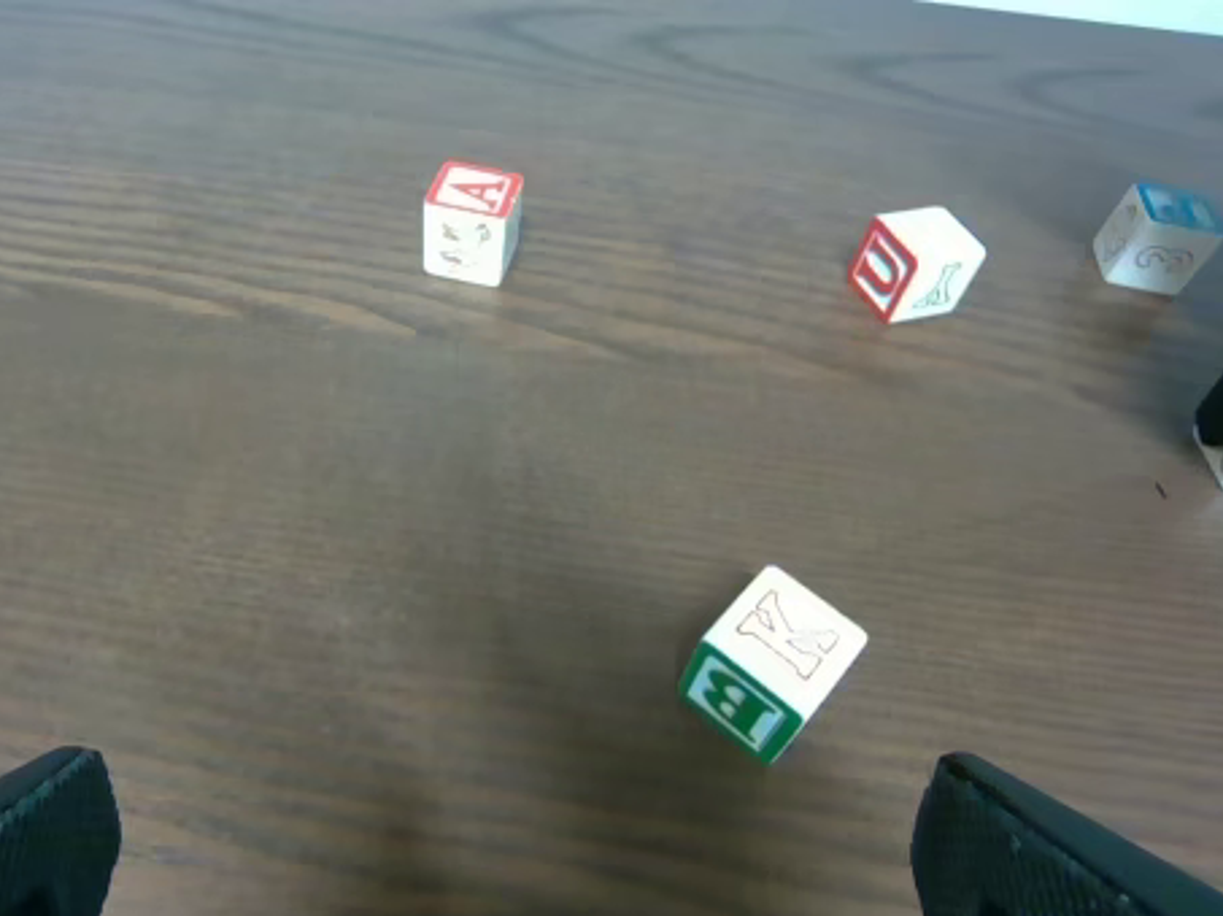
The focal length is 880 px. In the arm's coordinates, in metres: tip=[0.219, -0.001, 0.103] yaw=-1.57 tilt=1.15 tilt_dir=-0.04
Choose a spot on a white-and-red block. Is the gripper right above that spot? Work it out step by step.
White-and-red block: pixel (919, 258)
Where the gripper would land: below the picture
Gap right in the picture ≈ 0.153 m
Gap up in the picture ≈ 0.226 m
Picture right, in the arm's axes = (cos(yaw), sin(yaw)) = (cos(-1.57), sin(-1.57)) = (0.001, -1.000)
Picture up, in the arm's axes = (-sin(yaw), cos(yaw)) = (1.000, 0.001)
Move = gap right × picture right + gap up × picture up = 0.153 × (0.001, -1.000) + 0.226 × (1.000, 0.001) = (0.226, -0.153) m
Target = tip + move = (0.219, -0.001) + (0.226, -0.153) = (0.445, -0.154) m
Length of the move = √(0.226² + (-0.153)²) = 0.273 m
Lined up (within 0.02 m)? 0.273 ≥ 0.02, so no
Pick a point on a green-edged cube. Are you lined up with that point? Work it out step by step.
Green-edged cube: pixel (781, 647)
Where the gripper would land: below the picture
Gap right in the picture ≈ 0.072 m
Gap up in the picture ≈ 0.068 m
Picture right, in the arm's axes = (cos(yaw), sin(yaw)) = (cos(-1.57), sin(-1.57)) = (0.001, -1.000)
Picture up, in the arm's axes = (-sin(yaw), cos(yaw)) = (1.000, 0.001)
Move = gap right × picture right + gap up × picture up = 0.072 × (0.001, -1.000) + 0.068 × (1.000, 0.001) = (0.068, -0.072) m
Target = tip + move = (0.219, -0.001) + (0.068, -0.072) = (0.287, -0.073) m
Length of the move = √(0.068² + (-0.072)²) = 0.099 m
Lined up (within 0.02 m)? 0.099 ≥ 0.02, so no
